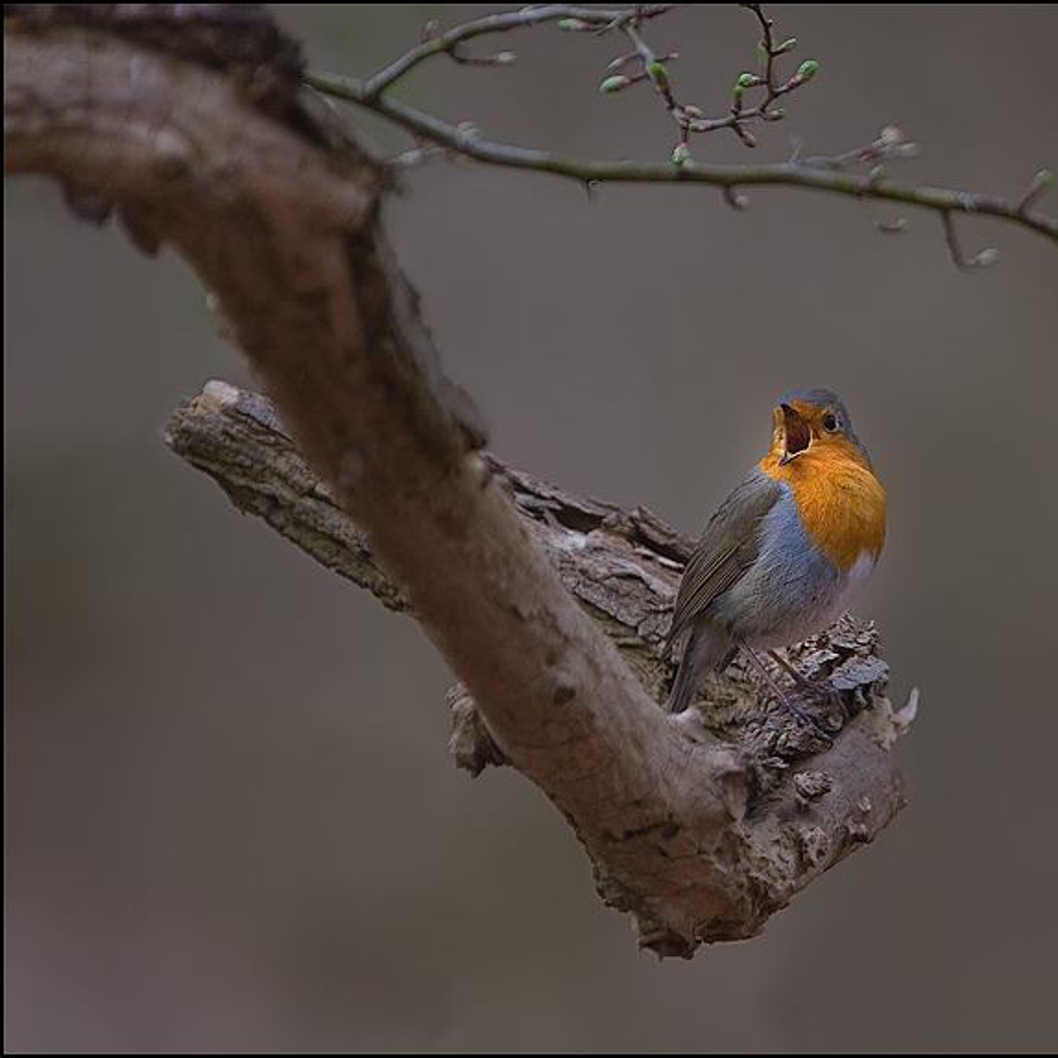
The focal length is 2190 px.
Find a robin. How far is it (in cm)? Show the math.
Pixel: (781, 549)
Edges: (678, 711), (852, 420)
Size in the image = sqrt((852 - 678)^2 + (711 - 420)^2) = 339 px
True size ≈ 13.2 cm
Distance from the camera = focal length * true size / size in the image = 2190 * 13.2 / 339 = 85.3 cm
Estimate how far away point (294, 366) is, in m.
0.528
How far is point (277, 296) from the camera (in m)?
0.517
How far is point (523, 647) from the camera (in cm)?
60.6
